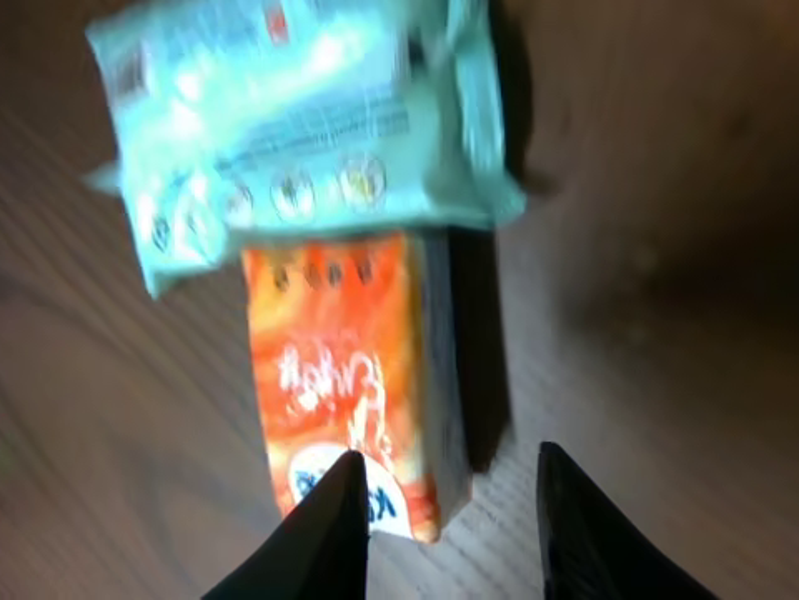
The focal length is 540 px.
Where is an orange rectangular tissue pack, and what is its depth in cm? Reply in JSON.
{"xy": [348, 382], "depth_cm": 12.3}
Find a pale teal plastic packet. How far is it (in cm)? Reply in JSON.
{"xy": [287, 124], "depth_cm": 12.8}
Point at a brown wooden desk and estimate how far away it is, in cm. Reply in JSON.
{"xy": [711, 419], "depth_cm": 12.7}
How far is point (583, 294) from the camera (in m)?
0.13
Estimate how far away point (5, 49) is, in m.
0.20
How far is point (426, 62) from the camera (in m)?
0.12
